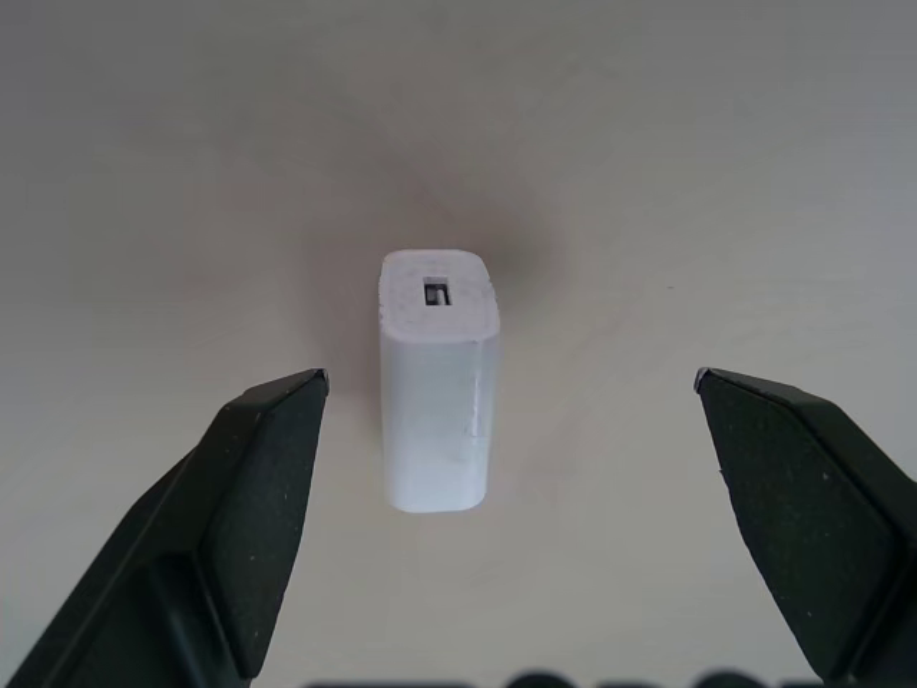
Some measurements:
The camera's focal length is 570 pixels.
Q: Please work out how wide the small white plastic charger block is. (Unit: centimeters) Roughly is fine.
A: 2
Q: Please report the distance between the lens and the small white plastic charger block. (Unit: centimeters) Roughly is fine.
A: 11
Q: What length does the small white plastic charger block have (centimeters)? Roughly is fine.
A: 6
